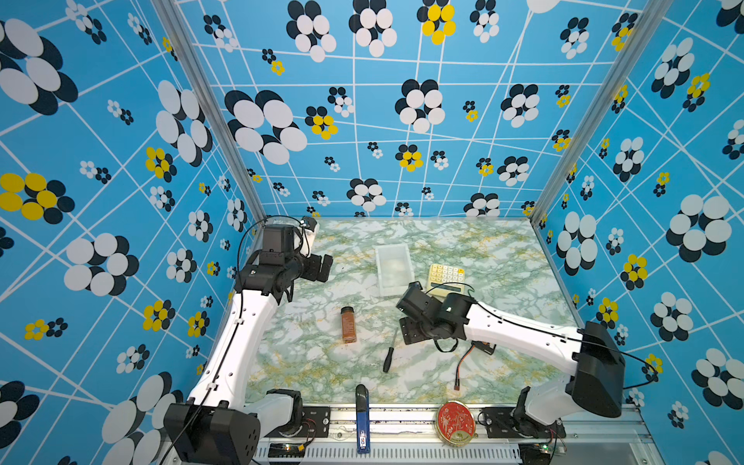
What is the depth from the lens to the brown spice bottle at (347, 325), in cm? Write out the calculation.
Edge pixels: (347, 306), (347, 344)
True size ≈ 11.7 cm
Size in pixels = 344 − 306 = 38 px
Focal length ≈ 290 px
Depth = focal length × true size ÷ size in pixels = 290 × 11.7 ÷ 38 = 89.3 cm
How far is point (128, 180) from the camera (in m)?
0.624
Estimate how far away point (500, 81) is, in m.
0.848
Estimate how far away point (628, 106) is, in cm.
79.6
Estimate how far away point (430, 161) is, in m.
1.058
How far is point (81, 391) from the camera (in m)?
0.532
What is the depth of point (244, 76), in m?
0.833
